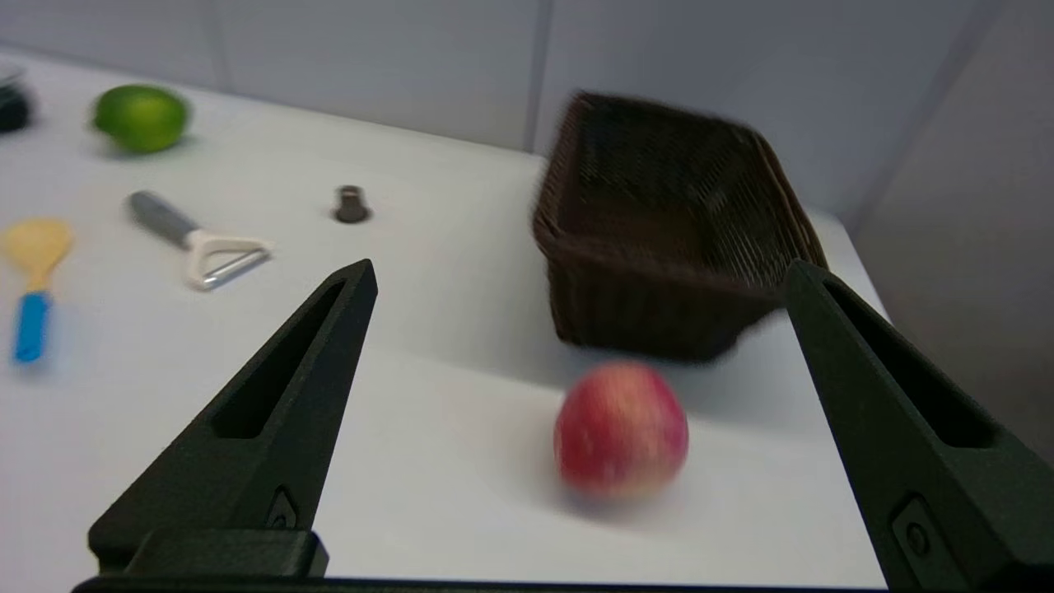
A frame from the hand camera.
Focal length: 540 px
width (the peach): 74 mm
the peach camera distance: 283 mm
